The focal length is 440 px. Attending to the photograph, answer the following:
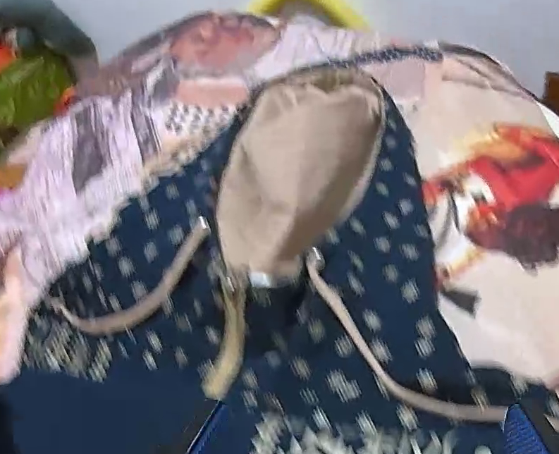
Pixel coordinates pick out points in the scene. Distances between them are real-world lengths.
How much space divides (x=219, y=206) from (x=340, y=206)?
95 mm

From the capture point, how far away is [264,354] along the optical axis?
0.262 metres

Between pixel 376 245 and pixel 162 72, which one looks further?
pixel 162 72

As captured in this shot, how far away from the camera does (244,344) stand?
27.2cm

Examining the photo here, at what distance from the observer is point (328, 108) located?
32.6cm

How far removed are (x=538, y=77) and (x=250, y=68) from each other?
1.094 meters

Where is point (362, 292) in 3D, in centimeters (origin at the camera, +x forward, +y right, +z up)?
(27.0, 5.3, -4.1)

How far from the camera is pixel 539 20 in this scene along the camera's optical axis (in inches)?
41.40

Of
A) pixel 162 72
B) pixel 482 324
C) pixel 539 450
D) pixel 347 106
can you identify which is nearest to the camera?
pixel 539 450

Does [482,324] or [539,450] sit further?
[482,324]

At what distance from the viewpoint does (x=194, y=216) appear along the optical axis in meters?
0.330

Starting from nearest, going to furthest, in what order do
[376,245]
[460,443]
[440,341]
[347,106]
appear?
[460,443] < [440,341] < [376,245] < [347,106]

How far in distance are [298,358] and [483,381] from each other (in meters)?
0.109

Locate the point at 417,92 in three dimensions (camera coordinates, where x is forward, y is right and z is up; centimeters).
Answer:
(43.9, 14.3, 15.0)

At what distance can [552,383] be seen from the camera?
8.47 inches

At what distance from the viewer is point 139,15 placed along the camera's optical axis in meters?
1.425

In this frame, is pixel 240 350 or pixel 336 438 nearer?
pixel 336 438

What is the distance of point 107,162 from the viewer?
21.97 inches

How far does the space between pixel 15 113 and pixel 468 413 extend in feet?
5.595

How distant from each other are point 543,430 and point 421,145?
1.118ft

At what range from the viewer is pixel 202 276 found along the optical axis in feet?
0.965

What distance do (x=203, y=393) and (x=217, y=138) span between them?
23.6 cm

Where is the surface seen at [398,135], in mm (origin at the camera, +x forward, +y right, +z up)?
(374, 104, 85)
